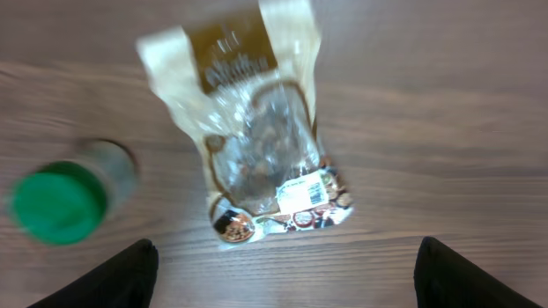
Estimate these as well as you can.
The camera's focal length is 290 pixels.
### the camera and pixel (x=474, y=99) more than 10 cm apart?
yes

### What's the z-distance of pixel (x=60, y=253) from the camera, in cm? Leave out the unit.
34.3

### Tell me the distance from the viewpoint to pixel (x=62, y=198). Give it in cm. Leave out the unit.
22.2

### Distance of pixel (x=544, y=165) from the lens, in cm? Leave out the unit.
30.7

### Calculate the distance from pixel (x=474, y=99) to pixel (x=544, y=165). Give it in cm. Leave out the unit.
11.9

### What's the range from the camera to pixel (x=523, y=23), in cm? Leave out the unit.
25.7

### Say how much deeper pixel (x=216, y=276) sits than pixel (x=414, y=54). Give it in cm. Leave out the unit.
9.1

